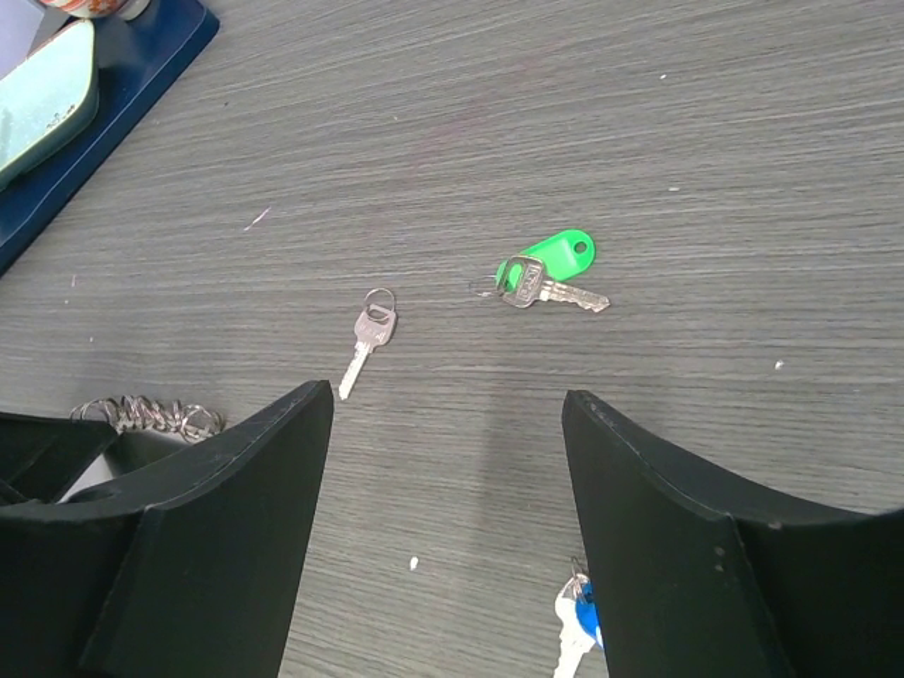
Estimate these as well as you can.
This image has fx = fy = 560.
Passing an item from the spot of the silver key @ x=375, y=325 to the spot of the green key @ x=567, y=253, which image direction does it move: left or right?
=> Right
Seen by the camera, which item is not farther left, the silver key @ x=375, y=325 or the green key @ x=567, y=253?
=> The green key
